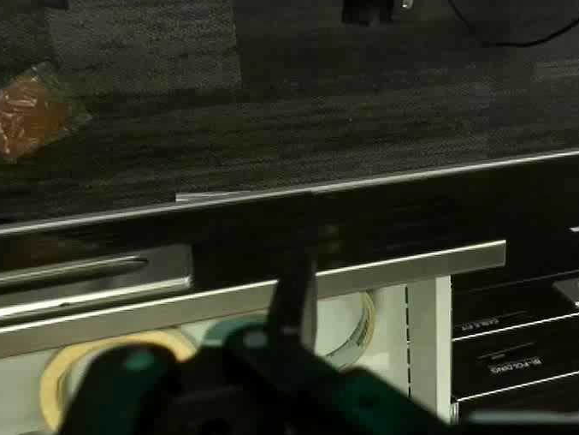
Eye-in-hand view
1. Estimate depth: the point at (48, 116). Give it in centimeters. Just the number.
121.7
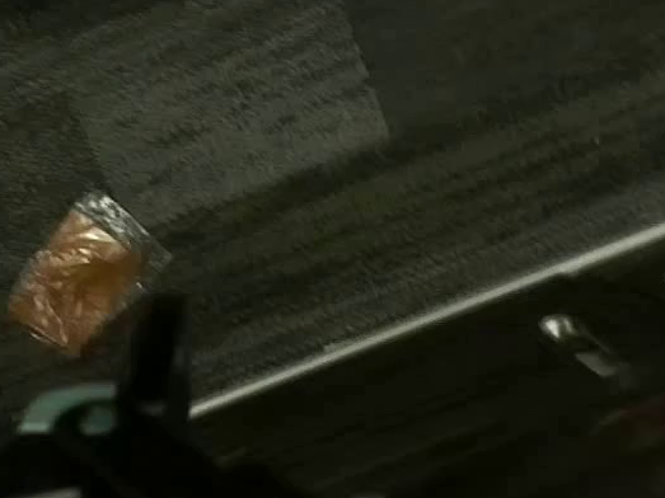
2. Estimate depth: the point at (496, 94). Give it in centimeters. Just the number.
106.1
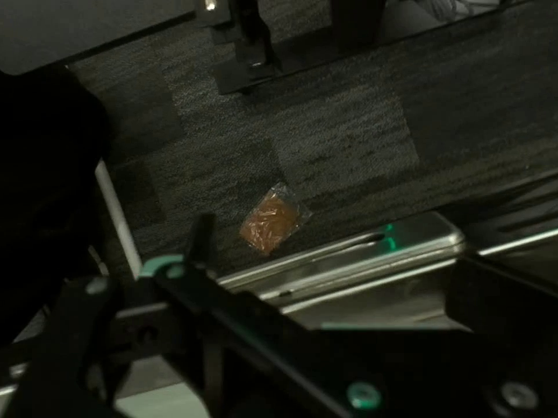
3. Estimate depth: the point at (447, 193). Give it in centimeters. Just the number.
102.6
